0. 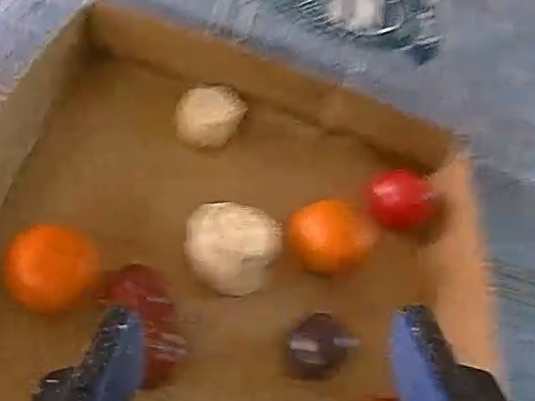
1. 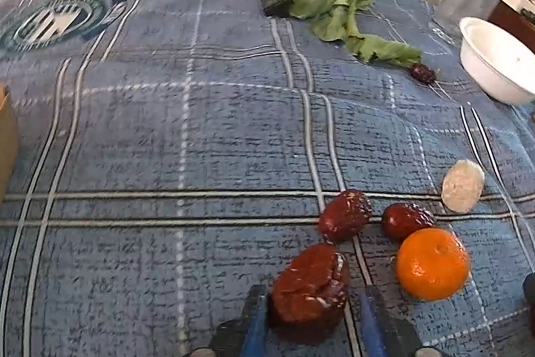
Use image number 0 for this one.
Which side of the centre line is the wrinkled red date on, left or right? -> left
